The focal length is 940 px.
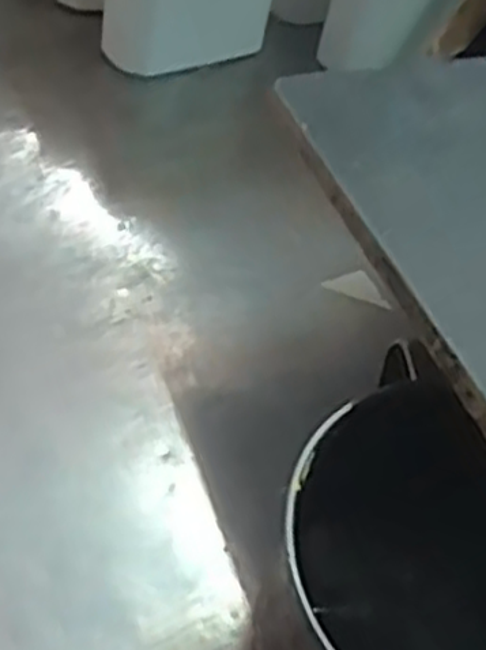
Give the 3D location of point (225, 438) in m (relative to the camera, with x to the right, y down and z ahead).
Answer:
(-0.008, 0.051, 0.426)

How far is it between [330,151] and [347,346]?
4.65 inches

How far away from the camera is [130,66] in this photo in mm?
575

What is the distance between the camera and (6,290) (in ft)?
1.471

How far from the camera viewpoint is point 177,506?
0.395 meters

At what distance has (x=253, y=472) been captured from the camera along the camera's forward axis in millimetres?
419

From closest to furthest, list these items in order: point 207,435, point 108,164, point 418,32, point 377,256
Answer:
1. point 377,256
2. point 207,435
3. point 108,164
4. point 418,32

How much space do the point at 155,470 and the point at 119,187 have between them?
189 mm

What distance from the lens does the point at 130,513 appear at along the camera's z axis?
38.6 cm

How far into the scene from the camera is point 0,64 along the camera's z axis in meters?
0.592

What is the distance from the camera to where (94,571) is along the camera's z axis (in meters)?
0.371

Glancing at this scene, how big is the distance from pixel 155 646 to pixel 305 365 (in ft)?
0.482

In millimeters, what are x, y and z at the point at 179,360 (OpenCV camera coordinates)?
(-30, 16, 441)

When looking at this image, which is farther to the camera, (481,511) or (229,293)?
(229,293)

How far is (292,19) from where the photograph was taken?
609mm

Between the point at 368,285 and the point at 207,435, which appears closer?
the point at 207,435

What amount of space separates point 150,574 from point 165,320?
0.413 ft

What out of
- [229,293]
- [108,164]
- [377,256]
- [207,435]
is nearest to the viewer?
[377,256]

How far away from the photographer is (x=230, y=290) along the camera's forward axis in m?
0.479

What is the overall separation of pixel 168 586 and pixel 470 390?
0.148m

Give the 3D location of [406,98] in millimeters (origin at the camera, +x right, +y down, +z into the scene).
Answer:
(69, -96, 393)

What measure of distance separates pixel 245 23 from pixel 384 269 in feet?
1.028

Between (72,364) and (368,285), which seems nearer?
(72,364)
